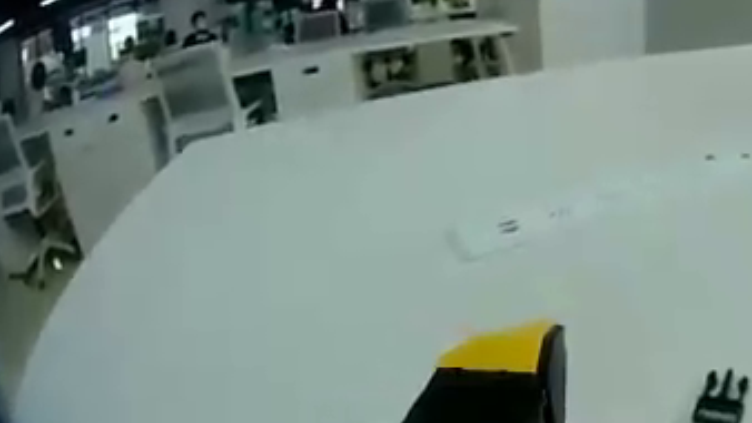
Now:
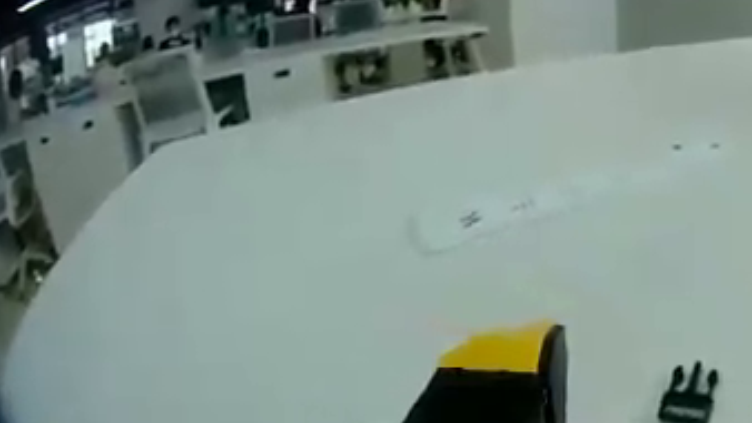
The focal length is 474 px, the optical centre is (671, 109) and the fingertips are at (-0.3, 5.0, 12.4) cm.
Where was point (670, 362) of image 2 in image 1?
[703, 368]
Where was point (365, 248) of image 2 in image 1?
[401, 253]
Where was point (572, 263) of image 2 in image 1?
[605, 271]
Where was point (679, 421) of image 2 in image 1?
out of view
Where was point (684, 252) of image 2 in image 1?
[713, 261]
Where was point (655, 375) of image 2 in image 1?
[689, 379]
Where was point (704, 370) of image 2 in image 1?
[735, 376]
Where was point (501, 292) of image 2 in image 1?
[530, 298]
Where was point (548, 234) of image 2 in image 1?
[580, 241]
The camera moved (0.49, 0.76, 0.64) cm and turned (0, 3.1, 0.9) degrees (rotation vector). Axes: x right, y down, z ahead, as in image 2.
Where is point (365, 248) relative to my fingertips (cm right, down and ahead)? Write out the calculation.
Match in image 1: (401, 253)
Lens distortion: too large to triangulate
Depth ≈ 26.1 cm
Right of the camera ≈ -20.6 cm
Down from the camera ≈ 9.4 cm
Offset = (right, down, depth) - fingertips = (-20.6, 9.4, 26.1) - (-0.3, 5.0, 12.4) = (-20.3, 4.4, 13.7) cm
Between the fingers? no
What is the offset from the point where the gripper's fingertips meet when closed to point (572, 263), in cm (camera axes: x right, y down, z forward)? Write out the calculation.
Match in image 1: (605, 271)
Lens distortion: too large to triangulate
Depth ≈ 26.4 cm
Right of the camera ≈ -5.8 cm
Down from the camera ≈ 9.1 cm
Offset = (right, down, depth) - fingertips = (-5.8, 9.1, 26.4) - (-0.3, 5.0, 12.4) = (-5.5, 4.1, 14.0) cm
Between the fingers? no
